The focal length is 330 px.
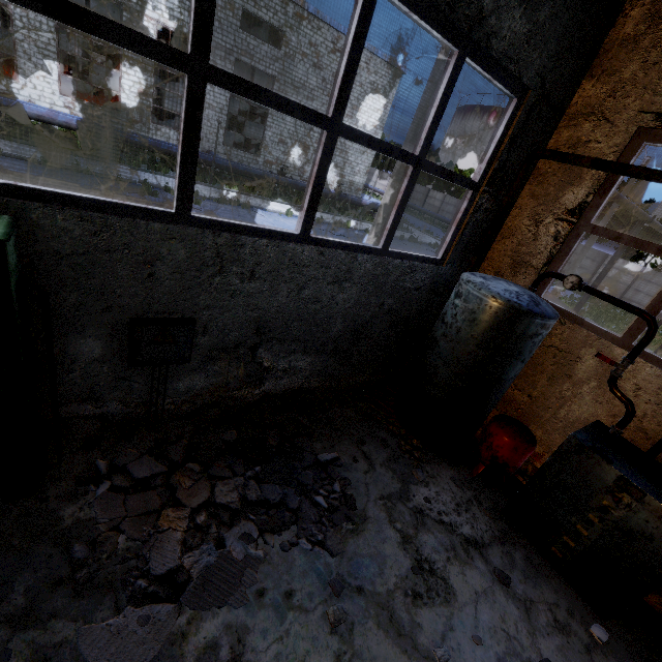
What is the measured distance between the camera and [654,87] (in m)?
4.12

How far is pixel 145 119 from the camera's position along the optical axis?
814 inches

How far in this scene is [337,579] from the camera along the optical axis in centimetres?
334

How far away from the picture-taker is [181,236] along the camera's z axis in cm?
314

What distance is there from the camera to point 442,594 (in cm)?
355

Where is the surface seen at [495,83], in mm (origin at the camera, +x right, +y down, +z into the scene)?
(2039, -3061, 4090)

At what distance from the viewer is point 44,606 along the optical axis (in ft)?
8.37

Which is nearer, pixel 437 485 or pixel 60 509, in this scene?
pixel 60 509

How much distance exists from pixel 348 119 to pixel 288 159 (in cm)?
607

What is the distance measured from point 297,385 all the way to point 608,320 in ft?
78.1

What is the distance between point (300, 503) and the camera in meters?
3.92

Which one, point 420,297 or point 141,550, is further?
point 420,297

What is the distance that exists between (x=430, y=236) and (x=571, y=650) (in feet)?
100

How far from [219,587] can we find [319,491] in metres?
1.46

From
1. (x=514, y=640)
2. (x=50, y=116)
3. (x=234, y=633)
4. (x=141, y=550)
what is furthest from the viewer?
(x=50, y=116)

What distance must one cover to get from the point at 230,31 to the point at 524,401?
26.5 meters

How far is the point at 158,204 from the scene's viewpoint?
12.8 metres

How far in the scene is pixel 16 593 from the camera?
2.56 m

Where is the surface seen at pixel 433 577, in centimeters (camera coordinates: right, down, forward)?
(114, 274, 368)

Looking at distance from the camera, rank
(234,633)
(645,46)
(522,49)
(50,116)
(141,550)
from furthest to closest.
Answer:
(50,116), (645,46), (522,49), (141,550), (234,633)

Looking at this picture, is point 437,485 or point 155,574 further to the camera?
point 437,485

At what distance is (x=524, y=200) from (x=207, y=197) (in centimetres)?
1453

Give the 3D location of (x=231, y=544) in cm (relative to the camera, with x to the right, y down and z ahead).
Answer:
(-99, 213, 330)
